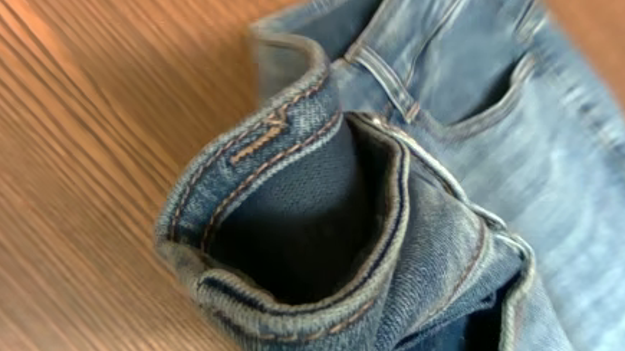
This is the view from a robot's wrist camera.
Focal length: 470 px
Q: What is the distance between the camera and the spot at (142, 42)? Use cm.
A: 25.8 centimetres.
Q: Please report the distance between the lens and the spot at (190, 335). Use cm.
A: 24.9 centimetres.
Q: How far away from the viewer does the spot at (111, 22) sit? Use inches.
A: 10.0 inches.
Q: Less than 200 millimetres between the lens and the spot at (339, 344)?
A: Yes.
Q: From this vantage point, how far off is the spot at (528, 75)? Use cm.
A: 30.6 centimetres.
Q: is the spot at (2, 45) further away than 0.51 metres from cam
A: No.
